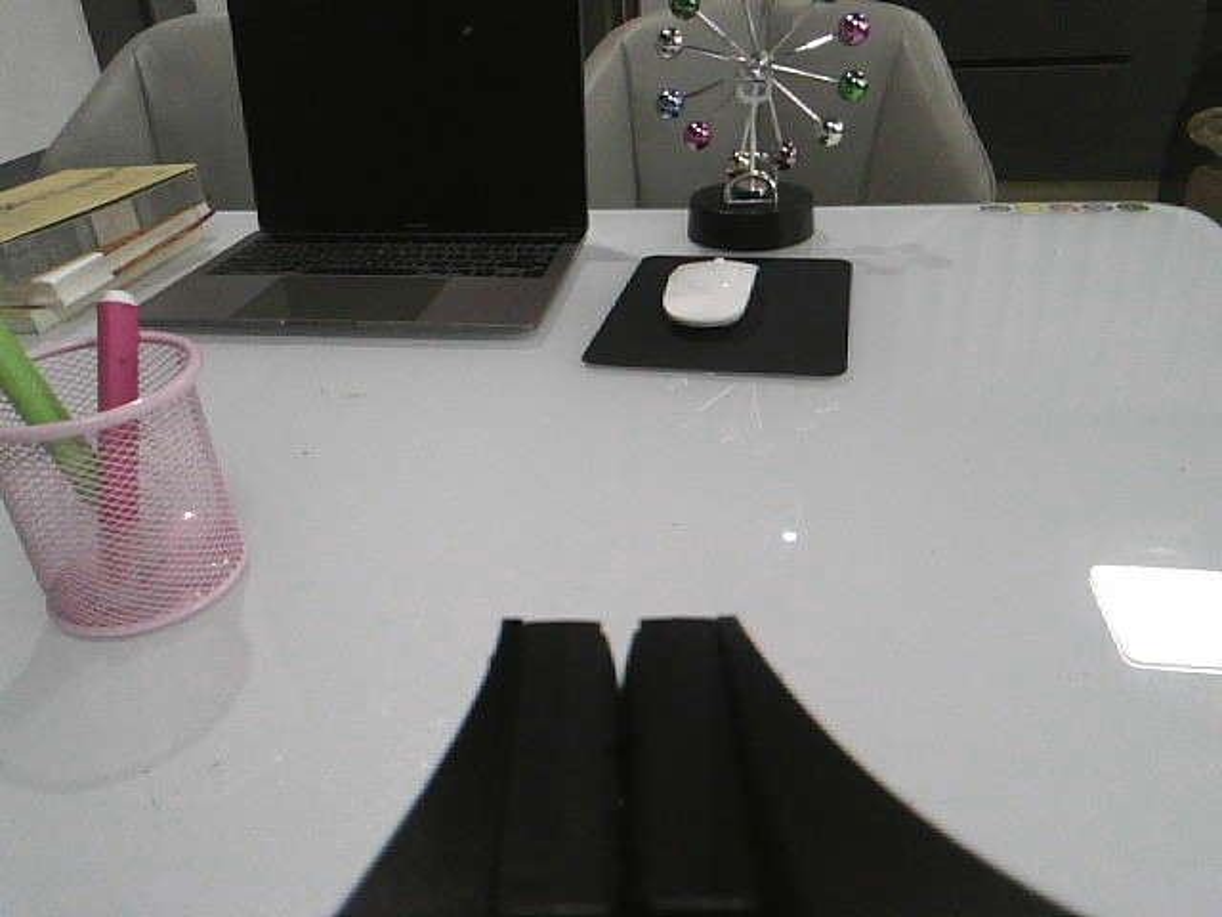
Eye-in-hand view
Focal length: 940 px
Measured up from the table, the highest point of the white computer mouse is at 27 mm.
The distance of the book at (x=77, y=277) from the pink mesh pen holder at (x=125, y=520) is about 423 mm.
